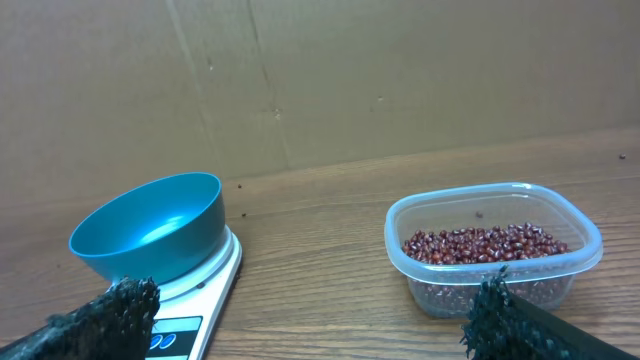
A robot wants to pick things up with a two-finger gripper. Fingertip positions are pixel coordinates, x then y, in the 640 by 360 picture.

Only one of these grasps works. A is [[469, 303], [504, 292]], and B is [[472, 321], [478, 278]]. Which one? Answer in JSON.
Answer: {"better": "B", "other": "too_narrow"}

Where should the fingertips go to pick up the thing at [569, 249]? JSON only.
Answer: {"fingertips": [[476, 284], [499, 312]]}

